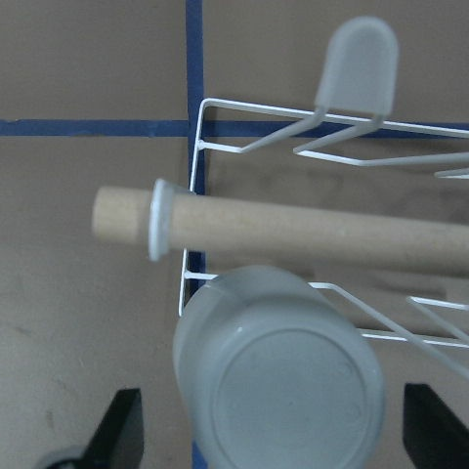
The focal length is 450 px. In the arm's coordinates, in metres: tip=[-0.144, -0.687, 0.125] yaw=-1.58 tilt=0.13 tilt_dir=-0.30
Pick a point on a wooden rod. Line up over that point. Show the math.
Wooden rod: at (207, 224)
Going straight down, the gripper lands at: (269, 398)
Error right in the image ≈ -0.019 m
Error up in the image ≈ 0.060 m
Image right, in the arm's axes = (cos(yaw), sin(yaw)) = (cos(-1.58), sin(-1.58)) = (-0.009, -1.000)
Image up, in the arm's axes = (-sin(yaw), cos(yaw)) = (1.000, -0.009)
Move = error right × image right + error up × image up = -0.019 × (-0.009, -1.000) + 0.060 × (1.000, -0.009) = (0.060, 0.018) m
New position = tip + move = (-0.144, -0.687) + (0.060, 0.018) = (-0.084, -0.669) m
Length of the move = √(0.060² + 0.018²) = 0.063 m
Already lined up (within 0.02 m)? 0.063 ≥ 0.02, so no
